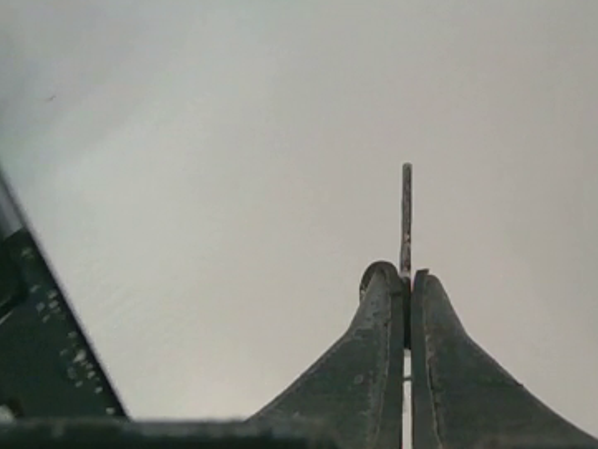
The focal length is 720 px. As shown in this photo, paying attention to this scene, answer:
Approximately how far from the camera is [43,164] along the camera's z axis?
455mm

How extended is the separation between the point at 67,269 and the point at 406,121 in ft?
0.67

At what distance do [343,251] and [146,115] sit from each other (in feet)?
0.52

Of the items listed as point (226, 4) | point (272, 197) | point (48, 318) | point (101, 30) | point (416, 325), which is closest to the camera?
point (416, 325)

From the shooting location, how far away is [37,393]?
39.5 cm

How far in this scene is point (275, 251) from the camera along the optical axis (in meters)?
0.37

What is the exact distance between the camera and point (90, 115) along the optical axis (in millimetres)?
456

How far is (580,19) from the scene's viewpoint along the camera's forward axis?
0.35 m

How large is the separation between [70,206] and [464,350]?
37.1 cm

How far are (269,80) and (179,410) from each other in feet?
0.60

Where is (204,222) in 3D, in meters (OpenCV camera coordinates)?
(-0.048, -0.001, 0.394)

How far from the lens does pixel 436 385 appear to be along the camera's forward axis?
3.43 inches

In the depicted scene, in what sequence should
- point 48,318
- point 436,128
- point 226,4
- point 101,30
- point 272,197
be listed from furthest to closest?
point 101,30, point 226,4, point 48,318, point 272,197, point 436,128

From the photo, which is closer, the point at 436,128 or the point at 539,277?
the point at 539,277

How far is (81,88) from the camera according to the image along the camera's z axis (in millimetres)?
466

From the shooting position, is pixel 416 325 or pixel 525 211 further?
pixel 525 211

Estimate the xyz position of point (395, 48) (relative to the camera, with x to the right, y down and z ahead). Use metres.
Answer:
(0.053, -0.096, 0.385)

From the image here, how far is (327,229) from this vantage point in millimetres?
363

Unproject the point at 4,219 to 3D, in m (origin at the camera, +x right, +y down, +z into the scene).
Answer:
(-0.168, -0.003, 0.448)

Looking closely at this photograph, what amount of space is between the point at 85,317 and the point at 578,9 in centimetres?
30.6

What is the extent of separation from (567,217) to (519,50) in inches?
3.79

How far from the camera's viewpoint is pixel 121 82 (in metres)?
0.46

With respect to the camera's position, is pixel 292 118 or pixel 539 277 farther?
pixel 292 118
